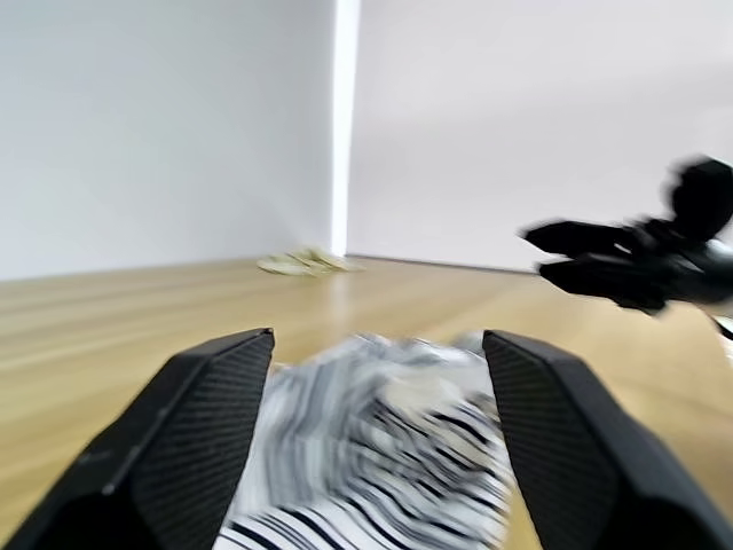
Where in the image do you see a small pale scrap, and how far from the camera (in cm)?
(304, 264), 87.8 cm

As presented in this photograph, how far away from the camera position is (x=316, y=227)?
1.036m

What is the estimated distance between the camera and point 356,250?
1.162 meters

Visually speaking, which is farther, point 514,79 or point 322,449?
point 514,79

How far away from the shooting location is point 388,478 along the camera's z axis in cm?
18.8

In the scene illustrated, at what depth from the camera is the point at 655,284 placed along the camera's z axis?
26.5 cm

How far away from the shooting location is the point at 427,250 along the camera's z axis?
41.50 inches

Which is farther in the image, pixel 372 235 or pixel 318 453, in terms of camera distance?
pixel 372 235

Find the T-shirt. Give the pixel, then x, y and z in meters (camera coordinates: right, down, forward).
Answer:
(379, 435), at (0.004, 0.082, 0.205)

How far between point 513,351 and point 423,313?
1.528ft

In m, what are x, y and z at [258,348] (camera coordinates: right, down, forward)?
(-0.030, 0.014, 0.092)

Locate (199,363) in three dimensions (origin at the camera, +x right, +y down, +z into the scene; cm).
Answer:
(-3.4, 1.3, 6.8)

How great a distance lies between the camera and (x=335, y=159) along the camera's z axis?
1034 millimetres

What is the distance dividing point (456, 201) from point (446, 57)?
14.49 inches

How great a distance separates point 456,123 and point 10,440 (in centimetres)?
102.5

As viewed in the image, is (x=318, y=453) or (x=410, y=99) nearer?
(x=318, y=453)

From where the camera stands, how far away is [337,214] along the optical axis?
1094mm

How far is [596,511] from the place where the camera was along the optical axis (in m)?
0.053

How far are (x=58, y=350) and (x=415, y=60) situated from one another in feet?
3.349
